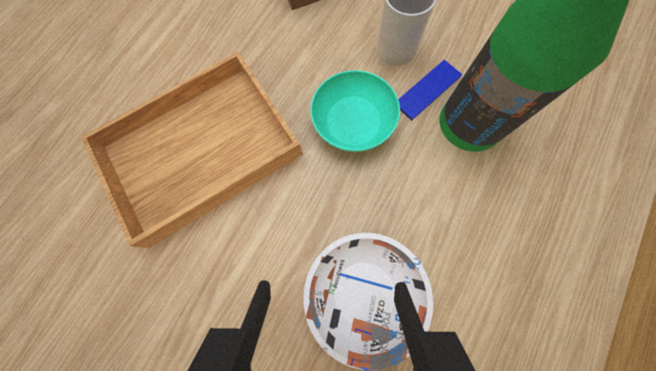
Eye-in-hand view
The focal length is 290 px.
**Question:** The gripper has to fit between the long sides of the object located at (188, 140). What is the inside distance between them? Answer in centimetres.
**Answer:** 10.9

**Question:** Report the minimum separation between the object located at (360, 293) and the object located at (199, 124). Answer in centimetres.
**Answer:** 8.9

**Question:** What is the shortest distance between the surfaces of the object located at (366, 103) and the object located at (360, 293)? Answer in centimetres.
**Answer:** 7.2

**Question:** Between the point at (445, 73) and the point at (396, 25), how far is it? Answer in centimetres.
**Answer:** 7.7

